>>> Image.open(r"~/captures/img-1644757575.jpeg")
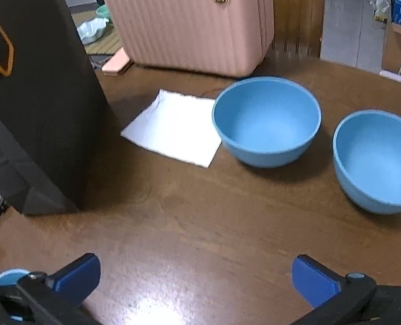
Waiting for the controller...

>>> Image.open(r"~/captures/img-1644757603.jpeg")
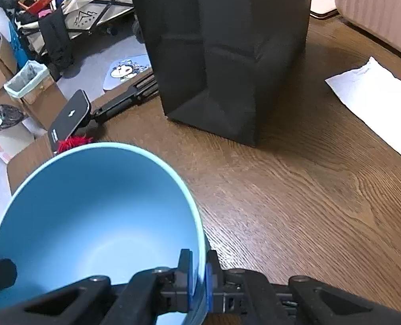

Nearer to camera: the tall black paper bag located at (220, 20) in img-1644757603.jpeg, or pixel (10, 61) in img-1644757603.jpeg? The tall black paper bag located at (220, 20) in img-1644757603.jpeg
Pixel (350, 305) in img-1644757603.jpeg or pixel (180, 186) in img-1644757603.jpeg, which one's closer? Pixel (350, 305) in img-1644757603.jpeg
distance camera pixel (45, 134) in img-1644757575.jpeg Approximately 35.8 centimetres
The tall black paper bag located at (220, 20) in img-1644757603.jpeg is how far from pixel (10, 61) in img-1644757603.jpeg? Approximately 179.0 centimetres
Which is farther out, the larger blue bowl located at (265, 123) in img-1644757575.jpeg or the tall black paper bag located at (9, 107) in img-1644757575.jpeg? The larger blue bowl
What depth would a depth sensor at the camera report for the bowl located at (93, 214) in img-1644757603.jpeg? Approximately 19.8 centimetres
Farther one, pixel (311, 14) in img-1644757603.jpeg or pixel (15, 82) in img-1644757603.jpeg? Pixel (15, 82) in img-1644757603.jpeg
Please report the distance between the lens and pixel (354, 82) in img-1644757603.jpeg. Approximately 38.5 centimetres
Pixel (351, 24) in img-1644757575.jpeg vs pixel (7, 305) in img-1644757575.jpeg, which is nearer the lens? Pixel (7, 305) in img-1644757575.jpeg
